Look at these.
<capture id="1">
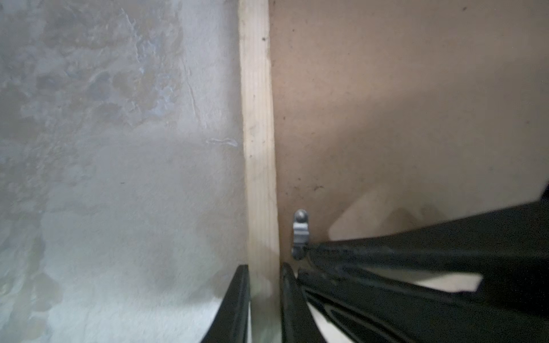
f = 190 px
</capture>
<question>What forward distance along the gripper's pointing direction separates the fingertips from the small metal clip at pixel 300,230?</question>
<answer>0.9 cm.</answer>
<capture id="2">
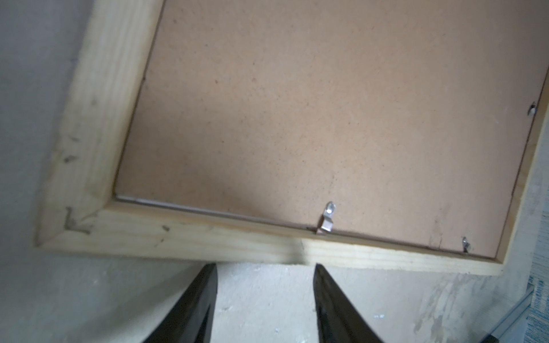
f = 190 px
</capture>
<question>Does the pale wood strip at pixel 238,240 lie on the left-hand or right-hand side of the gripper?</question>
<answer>Left.</answer>
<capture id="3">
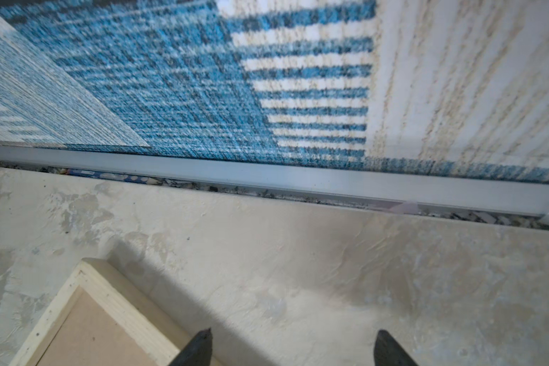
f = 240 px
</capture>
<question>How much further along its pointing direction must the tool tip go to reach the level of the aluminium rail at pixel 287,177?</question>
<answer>13.3 cm.</answer>
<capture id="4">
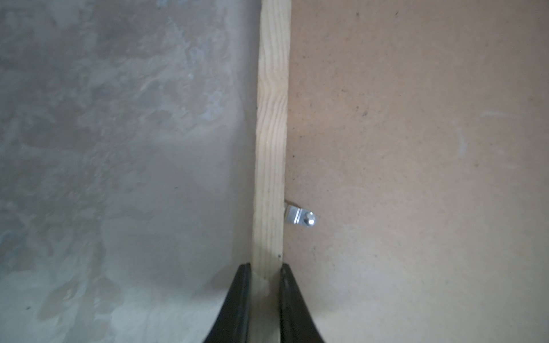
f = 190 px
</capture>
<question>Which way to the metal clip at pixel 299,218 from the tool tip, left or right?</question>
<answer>Right.</answer>
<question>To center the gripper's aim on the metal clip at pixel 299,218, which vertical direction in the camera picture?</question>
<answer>Up.</answer>
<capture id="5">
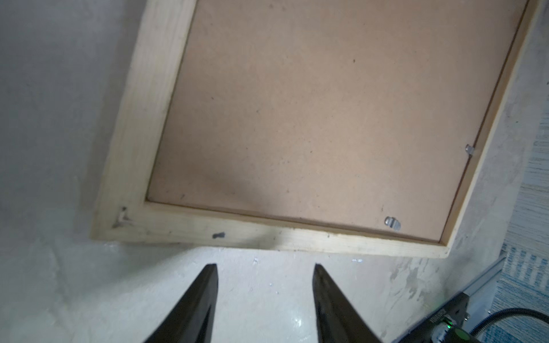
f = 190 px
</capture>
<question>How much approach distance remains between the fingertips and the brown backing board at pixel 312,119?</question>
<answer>5.7 cm.</answer>
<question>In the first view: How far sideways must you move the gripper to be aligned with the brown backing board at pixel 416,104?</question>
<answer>7.7 cm right.</answer>
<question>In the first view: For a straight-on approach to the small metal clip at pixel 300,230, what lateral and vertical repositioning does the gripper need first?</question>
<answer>1.8 cm right and 2.0 cm up.</answer>
